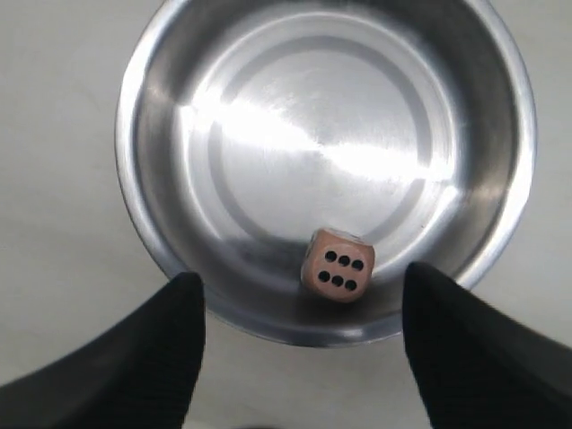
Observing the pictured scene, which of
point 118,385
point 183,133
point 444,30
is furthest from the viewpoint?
point 183,133

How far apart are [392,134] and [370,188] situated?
0.031m

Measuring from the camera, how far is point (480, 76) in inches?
8.01

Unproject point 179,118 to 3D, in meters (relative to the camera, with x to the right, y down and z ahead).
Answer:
(-0.055, -0.050, 0.228)

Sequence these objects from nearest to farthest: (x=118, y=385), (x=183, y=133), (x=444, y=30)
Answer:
(x=118, y=385), (x=444, y=30), (x=183, y=133)

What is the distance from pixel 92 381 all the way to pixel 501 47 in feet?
0.637

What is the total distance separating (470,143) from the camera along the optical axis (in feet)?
0.736

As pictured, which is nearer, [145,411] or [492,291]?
[145,411]

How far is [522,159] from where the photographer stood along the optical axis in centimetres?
18.8

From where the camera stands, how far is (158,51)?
0.189 meters

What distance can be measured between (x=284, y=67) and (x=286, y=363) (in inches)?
6.14

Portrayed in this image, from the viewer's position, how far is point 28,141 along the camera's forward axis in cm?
23.7

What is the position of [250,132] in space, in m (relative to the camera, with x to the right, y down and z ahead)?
(-0.019, -0.044, 0.234)

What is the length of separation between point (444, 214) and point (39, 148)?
21.6 centimetres

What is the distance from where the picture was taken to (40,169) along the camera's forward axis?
0.237m

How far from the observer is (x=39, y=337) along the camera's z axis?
238mm

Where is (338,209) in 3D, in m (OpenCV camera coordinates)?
(0.028, -0.003, 0.234)

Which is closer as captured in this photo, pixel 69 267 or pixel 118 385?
pixel 118 385

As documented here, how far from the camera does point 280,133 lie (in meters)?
0.234

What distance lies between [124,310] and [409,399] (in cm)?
15.6

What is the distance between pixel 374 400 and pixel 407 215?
9.8cm

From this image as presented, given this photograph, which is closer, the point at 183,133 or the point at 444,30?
the point at 444,30

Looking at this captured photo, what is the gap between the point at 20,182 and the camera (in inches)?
9.34
